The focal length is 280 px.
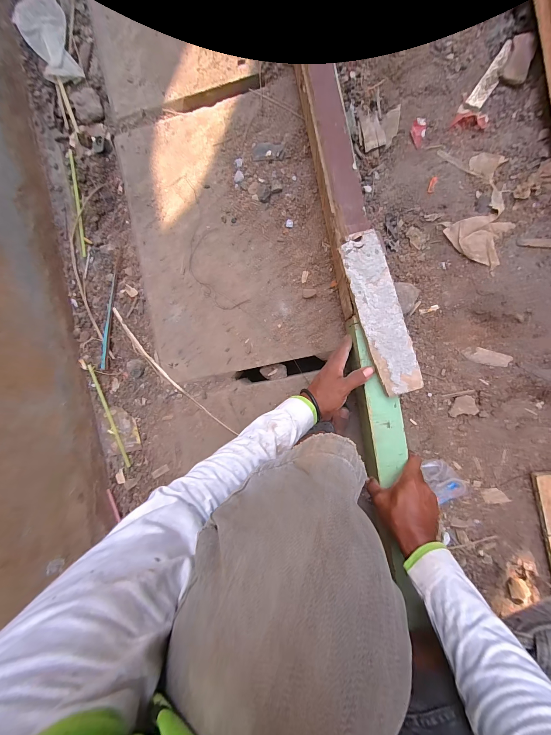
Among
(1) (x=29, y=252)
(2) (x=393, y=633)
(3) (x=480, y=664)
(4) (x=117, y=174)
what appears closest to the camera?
(2) (x=393, y=633)

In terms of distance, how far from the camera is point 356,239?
1.410ft

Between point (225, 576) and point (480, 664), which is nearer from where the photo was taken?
point (225, 576)

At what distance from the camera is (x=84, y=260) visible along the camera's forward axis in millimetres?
689

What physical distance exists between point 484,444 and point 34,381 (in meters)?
0.873

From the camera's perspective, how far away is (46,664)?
0.507ft

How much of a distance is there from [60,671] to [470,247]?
67.2 cm

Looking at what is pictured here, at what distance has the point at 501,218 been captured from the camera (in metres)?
0.464

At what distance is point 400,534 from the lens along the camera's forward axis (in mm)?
401

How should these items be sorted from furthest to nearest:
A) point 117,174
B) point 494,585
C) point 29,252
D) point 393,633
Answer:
point 117,174, point 29,252, point 494,585, point 393,633

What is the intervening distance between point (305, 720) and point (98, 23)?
120.3 cm

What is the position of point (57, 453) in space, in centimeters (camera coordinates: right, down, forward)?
(-43.0, 16.8, 58.3)

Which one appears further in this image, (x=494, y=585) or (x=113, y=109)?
(x=113, y=109)

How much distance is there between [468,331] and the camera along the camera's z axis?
522mm

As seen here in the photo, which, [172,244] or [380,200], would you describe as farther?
[172,244]

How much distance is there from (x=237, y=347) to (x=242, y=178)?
365mm

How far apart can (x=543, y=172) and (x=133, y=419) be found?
0.937 meters

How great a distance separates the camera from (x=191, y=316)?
0.629 metres

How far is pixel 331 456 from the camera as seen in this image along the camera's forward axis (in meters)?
0.218

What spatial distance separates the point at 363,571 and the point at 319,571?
0.080 ft

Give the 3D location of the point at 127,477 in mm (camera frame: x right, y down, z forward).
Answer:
(-348, 259, 691)

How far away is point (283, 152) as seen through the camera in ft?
1.901

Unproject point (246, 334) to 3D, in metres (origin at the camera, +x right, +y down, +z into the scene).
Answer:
(-0.062, -0.074, 0.610)
